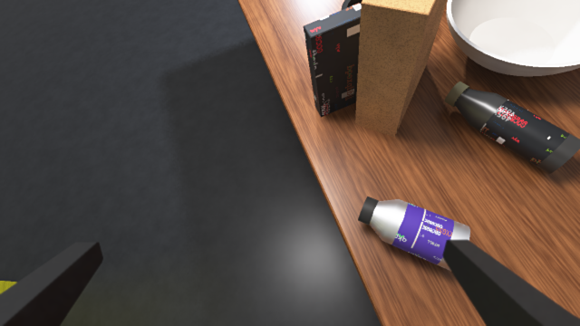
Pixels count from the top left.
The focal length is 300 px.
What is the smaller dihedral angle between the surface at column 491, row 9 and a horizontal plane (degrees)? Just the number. 43
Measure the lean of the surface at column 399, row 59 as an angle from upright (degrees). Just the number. 0
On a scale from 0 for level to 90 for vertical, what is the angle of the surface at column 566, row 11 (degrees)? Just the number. 48
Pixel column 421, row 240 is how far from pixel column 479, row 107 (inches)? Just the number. 7.2
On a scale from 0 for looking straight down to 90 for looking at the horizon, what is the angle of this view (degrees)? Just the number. 28
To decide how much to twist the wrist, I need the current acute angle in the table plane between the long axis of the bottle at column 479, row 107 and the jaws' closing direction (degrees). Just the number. 50
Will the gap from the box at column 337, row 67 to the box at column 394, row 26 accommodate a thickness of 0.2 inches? Yes.
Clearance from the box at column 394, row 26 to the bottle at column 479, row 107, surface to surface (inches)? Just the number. 1.6
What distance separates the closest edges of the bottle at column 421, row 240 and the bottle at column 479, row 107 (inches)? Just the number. 4.5
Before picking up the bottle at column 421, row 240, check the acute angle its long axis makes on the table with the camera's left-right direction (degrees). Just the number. 27
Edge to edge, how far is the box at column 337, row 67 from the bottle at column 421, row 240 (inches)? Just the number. 5.6
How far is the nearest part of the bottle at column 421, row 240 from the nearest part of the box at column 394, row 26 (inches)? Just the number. 3.8
